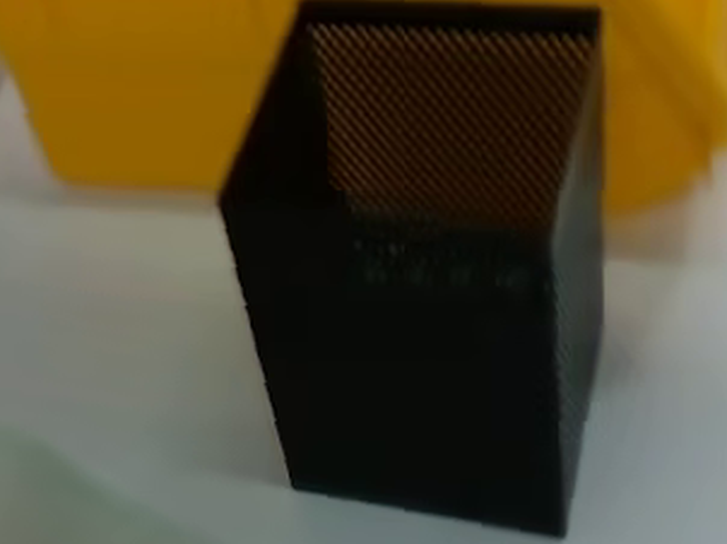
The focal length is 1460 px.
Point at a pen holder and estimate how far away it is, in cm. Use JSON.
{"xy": [432, 102], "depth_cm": 36.7}
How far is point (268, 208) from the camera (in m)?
0.309
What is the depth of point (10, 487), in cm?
34.7
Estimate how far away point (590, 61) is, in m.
0.319
